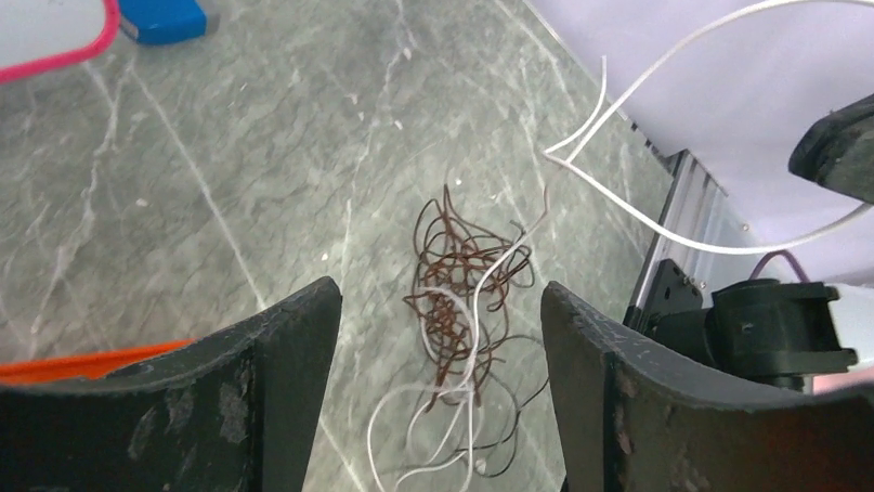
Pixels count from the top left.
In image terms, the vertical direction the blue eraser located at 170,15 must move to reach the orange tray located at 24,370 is down.
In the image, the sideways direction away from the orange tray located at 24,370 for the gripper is right.
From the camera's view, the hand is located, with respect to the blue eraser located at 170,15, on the right.
